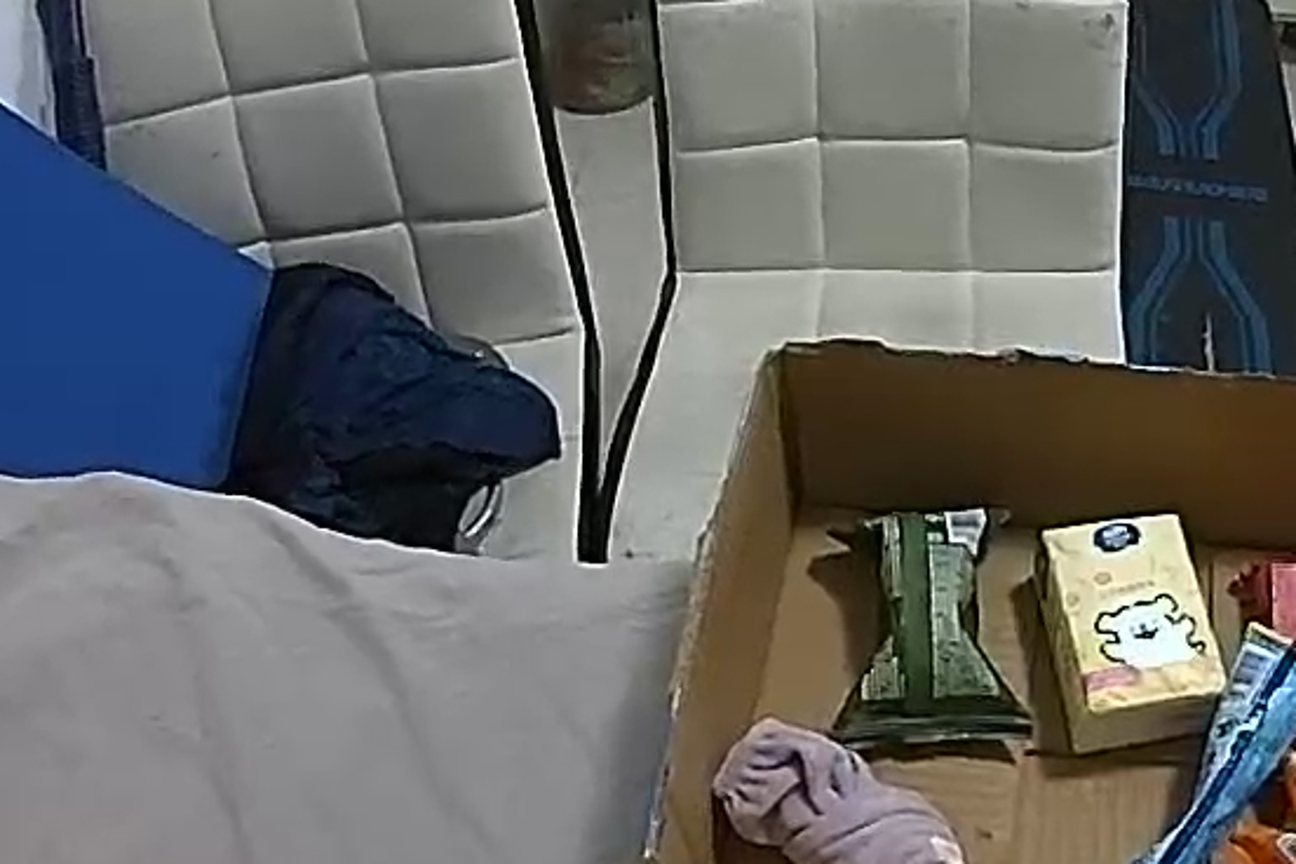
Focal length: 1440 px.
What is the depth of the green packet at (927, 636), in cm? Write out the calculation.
Actual size: about 10.0 cm
Opposite edges: (923, 511), (932, 748)
Size in the image = sqrt((932 - 923)^2 + (748 - 511)^2) = 237 px
Depth = focal length * actual size / size in the image = 1440 * 10.0 / 237 = 60.8 cm
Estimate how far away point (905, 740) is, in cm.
59.1
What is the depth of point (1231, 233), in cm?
166.6
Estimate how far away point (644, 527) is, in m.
1.082
